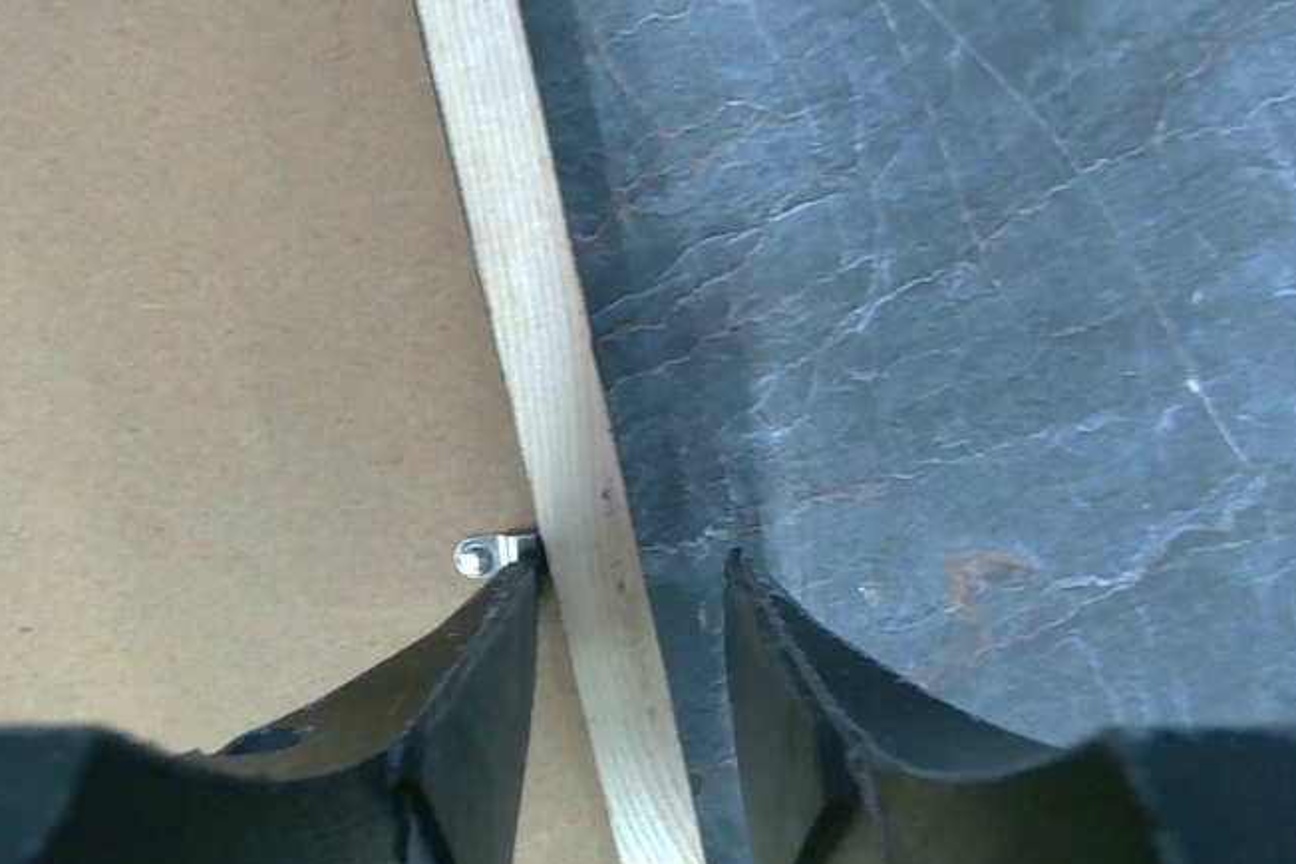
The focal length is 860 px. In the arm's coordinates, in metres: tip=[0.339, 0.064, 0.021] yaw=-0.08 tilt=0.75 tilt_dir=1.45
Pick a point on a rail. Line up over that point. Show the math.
Rail: pixel (525, 261)
Where the gripper would land: (627, 566)
Error right in the picture ≈ -0.017 m
Error up in the picture ≈ 0.054 m
Picture right, in the arm's axes = (cos(yaw), sin(yaw)) = (cos(-0.08), sin(-0.08)) = (0.997, -0.080)
Picture up, in the arm's axes = (-sin(yaw), cos(yaw)) = (0.080, 0.997)
Move = error right · picture right + error up · picture up = -0.017 · (0.997, -0.080) + 0.054 · (0.080, 0.997) = (-0.013, 0.055) m
New position = tip + move = (0.339, 0.064) + (-0.013, 0.055) = (0.326, 0.119) m
Length of the move = √((-0.013)² + 0.055²) = 0.057 m
Lined up already (within 0.02 m)? 0.057 ≥ 0.02, so no
